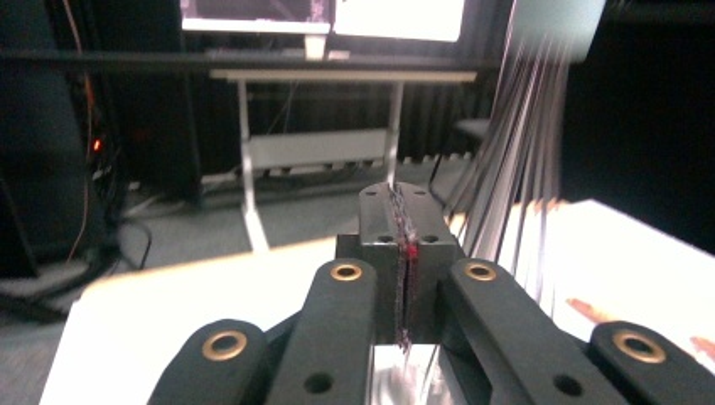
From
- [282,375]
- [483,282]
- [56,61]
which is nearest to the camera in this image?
[282,375]

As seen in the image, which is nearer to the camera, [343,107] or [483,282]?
[483,282]

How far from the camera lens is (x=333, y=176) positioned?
7.554 ft

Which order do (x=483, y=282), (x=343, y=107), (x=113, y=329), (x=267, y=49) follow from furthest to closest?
(x=343, y=107) > (x=267, y=49) > (x=113, y=329) > (x=483, y=282)

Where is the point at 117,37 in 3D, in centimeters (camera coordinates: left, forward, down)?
(99.0, 149.4, -67.9)

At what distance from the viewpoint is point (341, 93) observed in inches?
74.00

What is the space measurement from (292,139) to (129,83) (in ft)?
2.396

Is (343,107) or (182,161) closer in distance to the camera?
(182,161)

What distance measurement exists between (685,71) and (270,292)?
1.318 meters

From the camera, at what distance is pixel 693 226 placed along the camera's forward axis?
1.041 m

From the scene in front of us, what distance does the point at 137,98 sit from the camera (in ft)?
5.163

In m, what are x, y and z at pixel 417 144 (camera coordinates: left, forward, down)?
(-0.389, 2.391, -0.383)

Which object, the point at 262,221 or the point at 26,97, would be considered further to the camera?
the point at 262,221

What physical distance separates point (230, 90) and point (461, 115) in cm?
144.3

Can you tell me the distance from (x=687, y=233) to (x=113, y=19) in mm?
2143

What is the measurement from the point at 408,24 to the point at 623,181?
107.0 cm

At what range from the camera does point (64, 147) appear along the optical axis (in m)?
1.106

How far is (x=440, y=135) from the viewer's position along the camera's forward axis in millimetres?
2426

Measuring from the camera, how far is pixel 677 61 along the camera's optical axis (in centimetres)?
107.1

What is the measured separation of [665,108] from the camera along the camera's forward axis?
110.9cm

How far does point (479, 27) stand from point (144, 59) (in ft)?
6.301

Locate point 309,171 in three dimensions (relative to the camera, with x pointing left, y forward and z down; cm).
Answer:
(30.8, 234.1, -20.3)

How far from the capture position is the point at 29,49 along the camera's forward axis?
98.3cm
